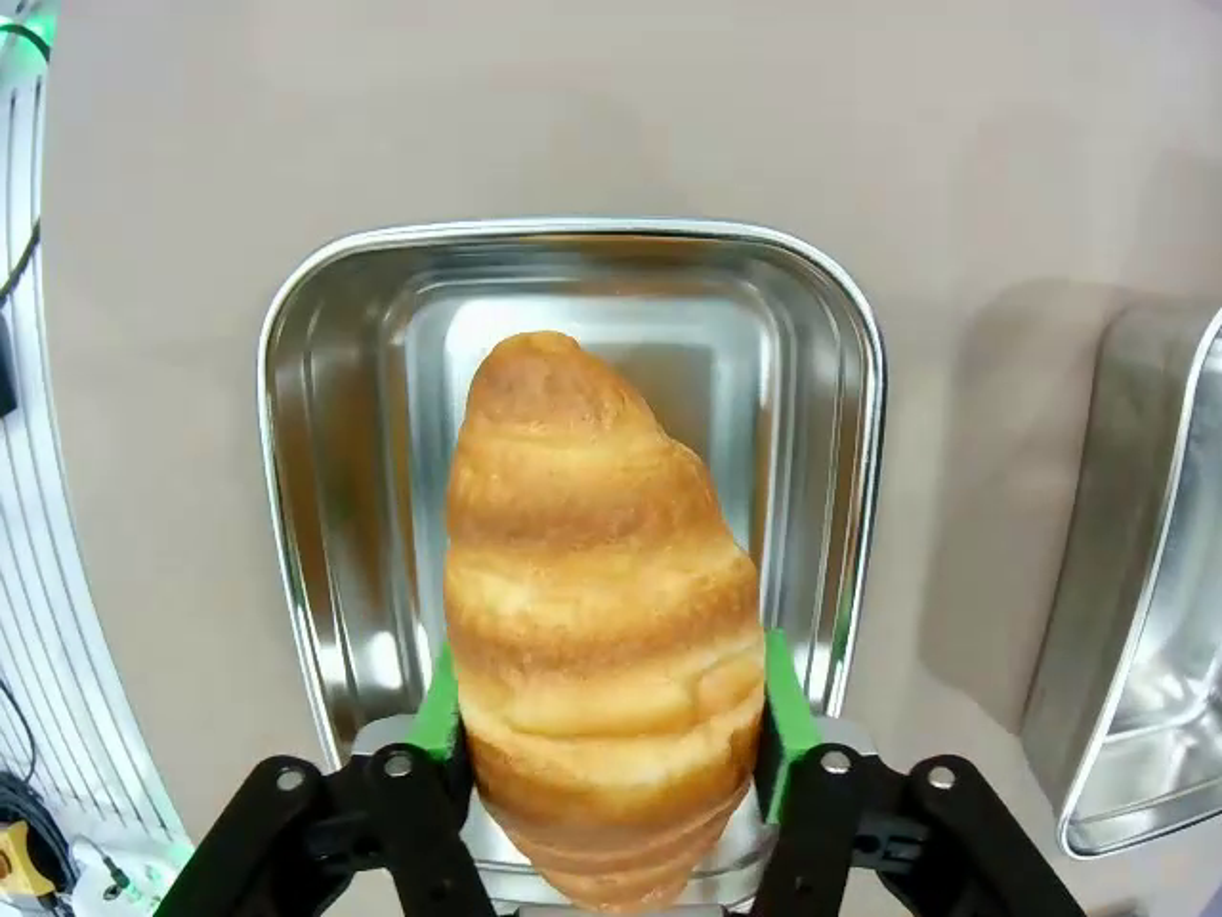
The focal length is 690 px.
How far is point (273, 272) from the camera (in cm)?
18.2
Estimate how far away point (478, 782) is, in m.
0.112
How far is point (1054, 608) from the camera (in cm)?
19.8
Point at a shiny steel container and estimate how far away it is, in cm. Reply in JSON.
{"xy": [1121, 726], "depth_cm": 20.8}
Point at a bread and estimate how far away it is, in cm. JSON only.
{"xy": [604, 593], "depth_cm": 10.2}
